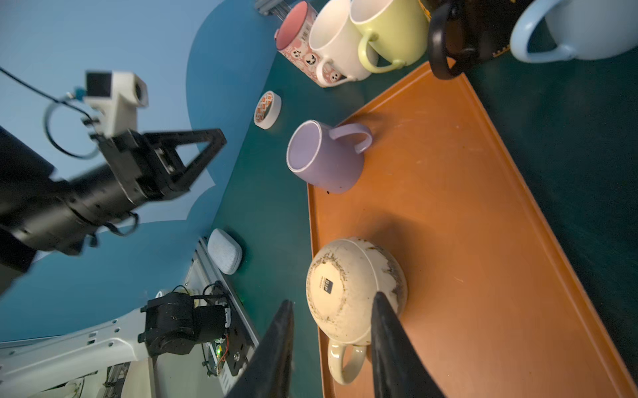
If you scatter-plot the objects' pixel coordinates on matplotlib's default y-up axes without inverting them, which of the pink panda mug at (293, 33) or the cream mug at (353, 270) is plotted lower?
the pink panda mug
Would a line sliding down from the top of the photo reach the cream mug at (353, 270) before the purple mug at (324, 161)?
no
Which side should I shove the orange tray at (506, 330) from, left or right, so it slides out of the frame across the more distant side edge?
right
